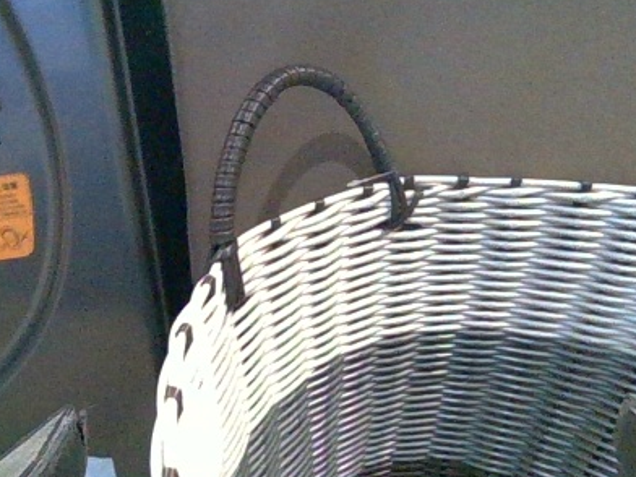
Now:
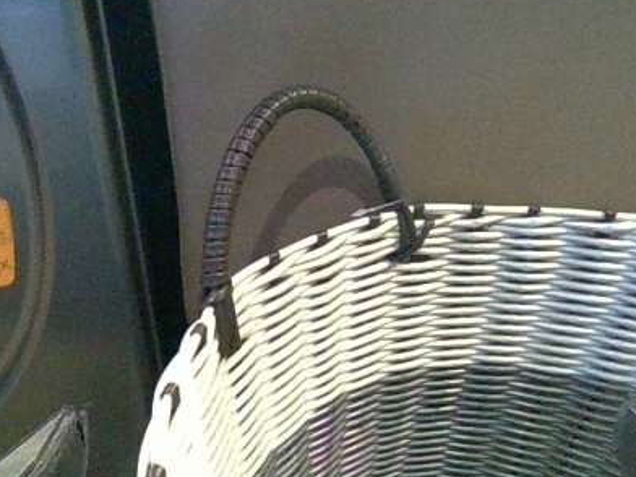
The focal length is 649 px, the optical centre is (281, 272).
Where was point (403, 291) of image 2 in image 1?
[395, 258]
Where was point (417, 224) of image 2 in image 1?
[407, 194]
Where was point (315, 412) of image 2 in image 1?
[314, 371]
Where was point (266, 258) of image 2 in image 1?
[269, 222]
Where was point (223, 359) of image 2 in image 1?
[229, 311]
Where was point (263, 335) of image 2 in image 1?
[266, 293]
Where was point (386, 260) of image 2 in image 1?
[379, 228]
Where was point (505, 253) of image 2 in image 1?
[490, 223]
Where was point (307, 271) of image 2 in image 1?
[306, 236]
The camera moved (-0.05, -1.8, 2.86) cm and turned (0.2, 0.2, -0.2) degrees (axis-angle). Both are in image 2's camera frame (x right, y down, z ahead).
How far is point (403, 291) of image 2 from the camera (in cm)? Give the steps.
Same point in image 1: (395, 258)
Lens distortion: small
Corrected for the turn = (395, 258) rotated by (-0.2, -0.2, 0.2) degrees = (393, 261)
Shift in y = 261 - 291 = -30 px
Pixels from centre = 261 - 272 = -11 px
Depth = (focal length × move down - pixels from centre × move ahead) / shift = (649 × (-1.8) - (-11) × 2.86) / (-30) = (-1168.2 - (-31.46)) / (-30) = -1136.74 / (-30) = 37.9 cm
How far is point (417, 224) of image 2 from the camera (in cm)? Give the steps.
Same point in image 1: (407, 194)
Lens distortion: small
Corrected for the turn = (407, 194) rotated by (-0.2, -0.2, 0.2) degrees = (405, 197)
Shift in y = 197 - 224 = -27 px
Pixels from centre = 197 - 272 = -75 px
Depth = (focal length × move down - pixels from centre × move ahead) / shift = (649 × (-1.8) - (-75) × 2.86) / (-27) = (-1168.2 - (-214.5)) / (-27) = -953.7 / (-27) = 35.3 cm
